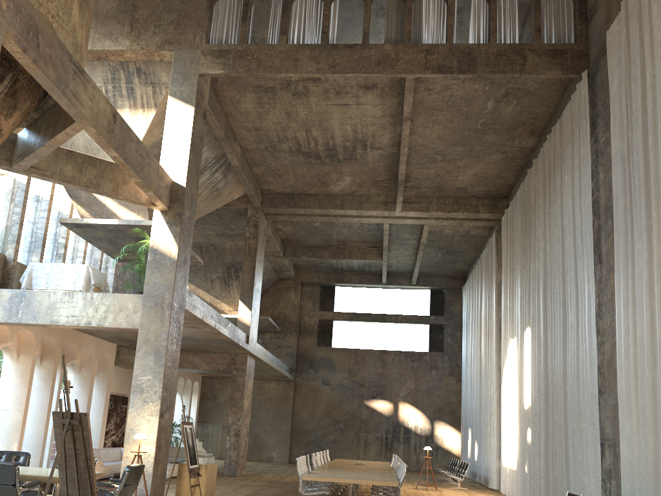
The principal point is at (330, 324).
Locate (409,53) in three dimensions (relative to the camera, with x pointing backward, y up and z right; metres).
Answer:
(-11.69, 5.58, 1.63)

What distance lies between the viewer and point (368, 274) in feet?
91.5

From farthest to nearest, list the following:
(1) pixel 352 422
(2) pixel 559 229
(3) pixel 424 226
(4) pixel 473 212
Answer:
(1) pixel 352 422 → (3) pixel 424 226 → (4) pixel 473 212 → (2) pixel 559 229

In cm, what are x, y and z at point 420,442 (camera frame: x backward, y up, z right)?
(-2645, -550, 420)

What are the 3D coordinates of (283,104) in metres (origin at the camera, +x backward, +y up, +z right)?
(-13.96, 5.42, -1.15)

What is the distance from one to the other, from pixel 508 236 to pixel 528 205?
2497 mm

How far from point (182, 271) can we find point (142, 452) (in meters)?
3.67

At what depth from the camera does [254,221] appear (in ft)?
62.6

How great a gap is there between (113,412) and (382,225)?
11.6 metres

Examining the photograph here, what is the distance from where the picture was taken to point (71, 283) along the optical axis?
12.4 m

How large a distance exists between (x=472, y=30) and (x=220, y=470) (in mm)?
15302

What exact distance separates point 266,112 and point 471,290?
1289 centimetres

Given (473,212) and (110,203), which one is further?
(473,212)

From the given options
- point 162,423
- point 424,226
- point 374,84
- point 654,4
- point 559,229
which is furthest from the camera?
point 424,226

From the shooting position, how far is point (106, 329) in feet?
38.4

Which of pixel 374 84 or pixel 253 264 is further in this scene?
pixel 253 264

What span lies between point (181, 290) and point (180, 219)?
1425 millimetres

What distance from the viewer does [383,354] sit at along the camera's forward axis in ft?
89.9

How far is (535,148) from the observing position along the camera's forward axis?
15237 millimetres

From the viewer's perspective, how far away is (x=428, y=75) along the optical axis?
1162 centimetres

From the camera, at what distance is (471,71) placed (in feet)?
37.7

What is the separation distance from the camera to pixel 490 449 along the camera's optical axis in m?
18.6

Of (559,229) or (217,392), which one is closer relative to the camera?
(559,229)
